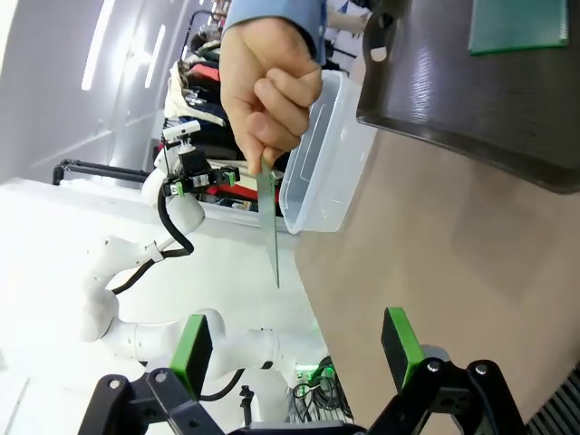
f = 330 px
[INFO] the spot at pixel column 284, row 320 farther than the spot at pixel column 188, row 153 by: 1.489m
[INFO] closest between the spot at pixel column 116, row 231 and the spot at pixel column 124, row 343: the spot at pixel column 124, row 343
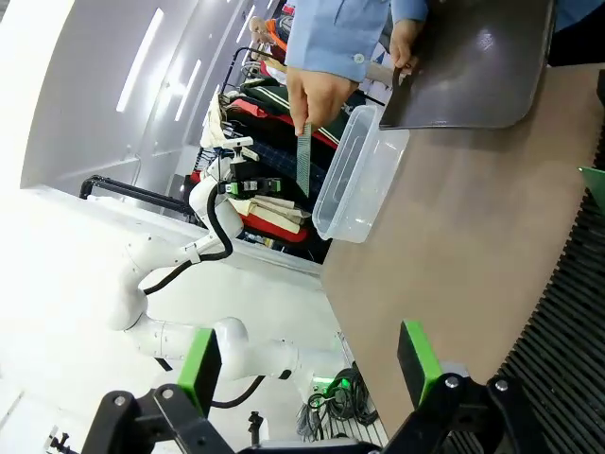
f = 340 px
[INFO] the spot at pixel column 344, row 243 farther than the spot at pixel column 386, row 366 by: 0.392m
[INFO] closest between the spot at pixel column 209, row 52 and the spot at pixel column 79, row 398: the spot at pixel column 79, row 398
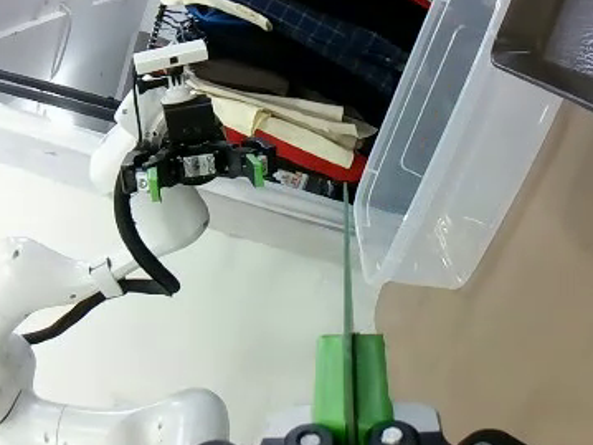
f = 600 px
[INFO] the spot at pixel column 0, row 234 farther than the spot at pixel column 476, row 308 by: 1.268m
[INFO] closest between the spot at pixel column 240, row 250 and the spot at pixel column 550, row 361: the spot at pixel column 550, row 361
